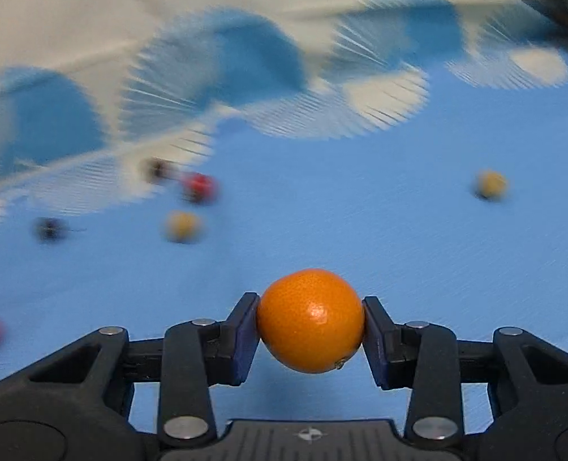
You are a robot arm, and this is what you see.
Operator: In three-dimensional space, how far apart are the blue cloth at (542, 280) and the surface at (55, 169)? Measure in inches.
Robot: 23.1
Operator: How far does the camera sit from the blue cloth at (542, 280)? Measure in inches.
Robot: 10.9
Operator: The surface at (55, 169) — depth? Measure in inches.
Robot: 20.8
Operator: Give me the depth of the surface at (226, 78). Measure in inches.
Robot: 21.8
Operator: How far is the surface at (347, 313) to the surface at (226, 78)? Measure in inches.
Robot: 19.6
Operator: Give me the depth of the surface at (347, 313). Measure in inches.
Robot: 4.9
